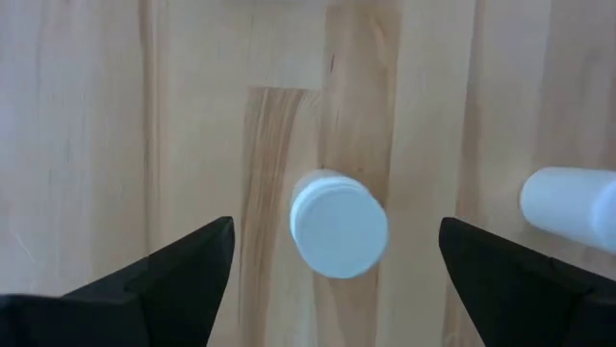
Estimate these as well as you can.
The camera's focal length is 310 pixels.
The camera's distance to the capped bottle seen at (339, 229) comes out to 5 inches.
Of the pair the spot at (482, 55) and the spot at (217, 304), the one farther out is the spot at (482, 55).
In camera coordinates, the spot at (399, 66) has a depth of 7 inches.
